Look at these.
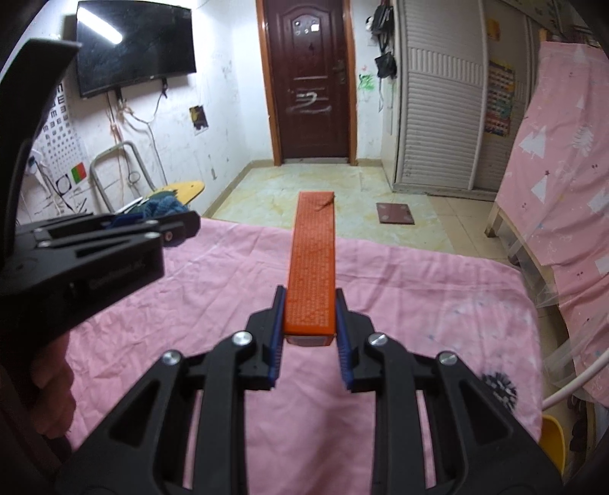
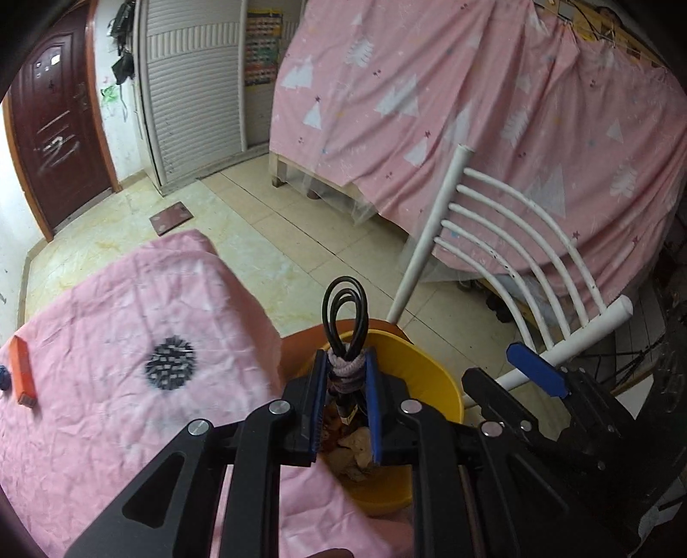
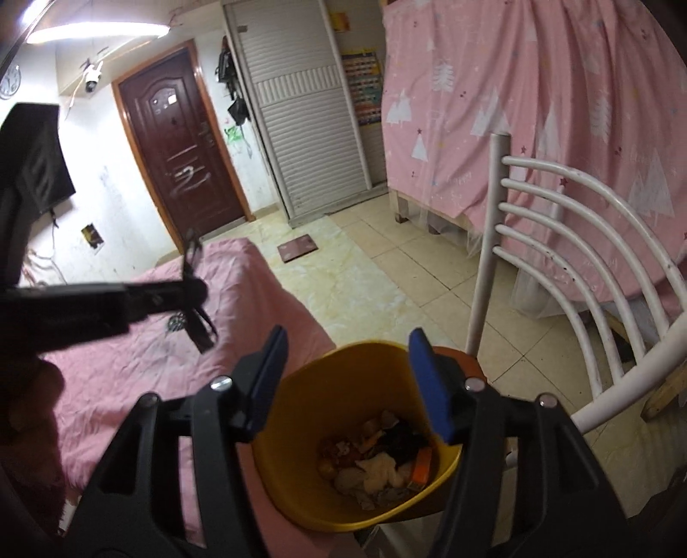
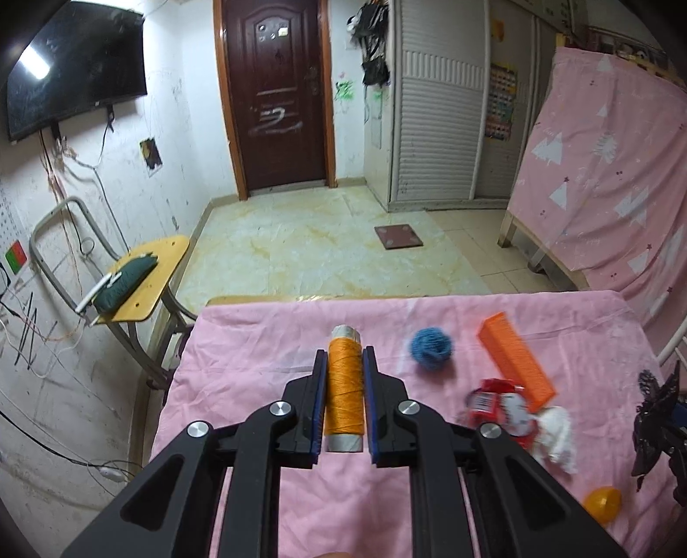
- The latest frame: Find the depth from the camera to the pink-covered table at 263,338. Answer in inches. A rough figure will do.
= 9
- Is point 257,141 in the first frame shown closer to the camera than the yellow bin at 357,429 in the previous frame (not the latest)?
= No.
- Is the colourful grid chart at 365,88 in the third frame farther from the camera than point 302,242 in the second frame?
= Yes.
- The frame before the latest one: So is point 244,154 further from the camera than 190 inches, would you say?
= No.
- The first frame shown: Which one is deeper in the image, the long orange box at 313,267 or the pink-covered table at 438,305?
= pink-covered table
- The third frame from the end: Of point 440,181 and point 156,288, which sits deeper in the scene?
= point 440,181
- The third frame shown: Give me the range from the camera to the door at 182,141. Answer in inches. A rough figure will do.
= 77
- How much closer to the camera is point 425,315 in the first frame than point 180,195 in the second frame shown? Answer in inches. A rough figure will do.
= 53
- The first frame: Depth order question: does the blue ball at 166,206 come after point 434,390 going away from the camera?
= Yes.
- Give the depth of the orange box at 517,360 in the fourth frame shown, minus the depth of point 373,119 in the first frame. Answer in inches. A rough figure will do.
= -74
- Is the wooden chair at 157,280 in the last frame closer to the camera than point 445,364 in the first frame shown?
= No.
